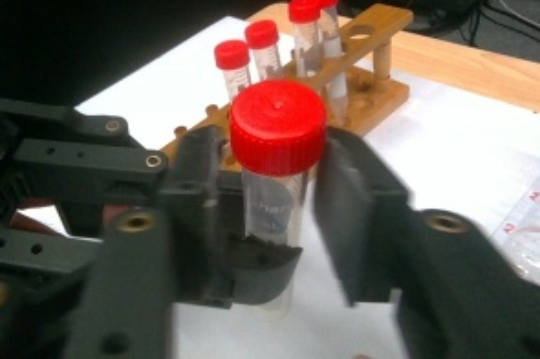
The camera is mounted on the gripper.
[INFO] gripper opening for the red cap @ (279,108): 19 millimeters
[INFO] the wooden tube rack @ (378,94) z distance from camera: 354 millimeters
